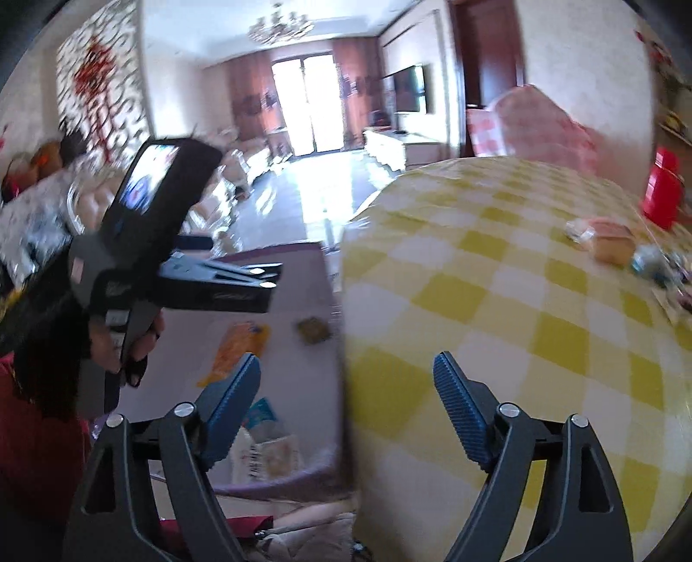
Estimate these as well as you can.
> which one is more distant the point at (139, 379) or the point at (201, 113)
Answer in JSON.
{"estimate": "point at (201, 113)"}
> Taking depth into account, what's the distance between the point at (451, 88) and the point at (201, 113), in cm? Round it. Answer in JSON.
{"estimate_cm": 394}
> Work out which of the point at (161, 132) and the point at (404, 189) is closer to the camera. Answer in JSON.
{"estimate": "point at (404, 189)"}
> How much depth separates the point at (451, 88) from the point at (170, 96), in cm? Round it. Answer in JSON.
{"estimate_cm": 37}
> Need depth of the point at (370, 99) from the camera. I need it in cm. Round it. Answer in JSON.
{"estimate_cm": 431}
